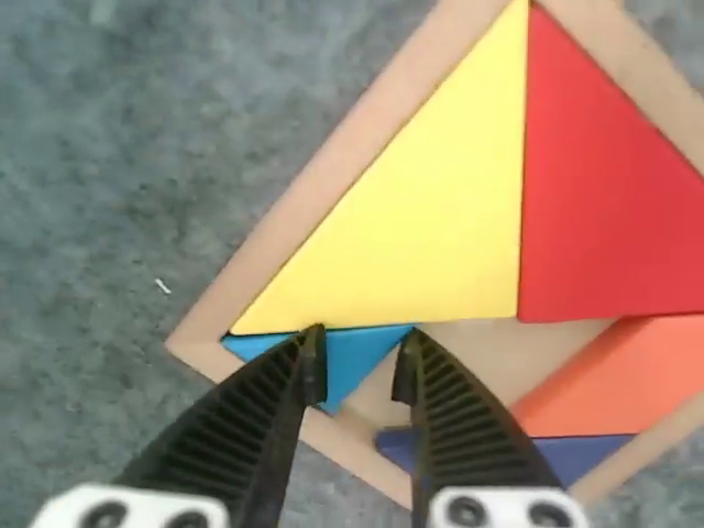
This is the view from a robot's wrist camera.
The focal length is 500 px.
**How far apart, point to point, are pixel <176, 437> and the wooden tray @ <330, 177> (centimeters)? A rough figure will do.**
roughly 6 cm

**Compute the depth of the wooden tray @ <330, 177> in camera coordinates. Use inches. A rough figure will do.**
roughly 4 in

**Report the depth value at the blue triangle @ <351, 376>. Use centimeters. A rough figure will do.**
roughly 13 cm

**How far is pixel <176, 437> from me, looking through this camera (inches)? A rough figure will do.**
roughly 3 in

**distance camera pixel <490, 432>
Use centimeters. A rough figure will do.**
roughly 9 cm

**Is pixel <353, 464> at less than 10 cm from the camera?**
no

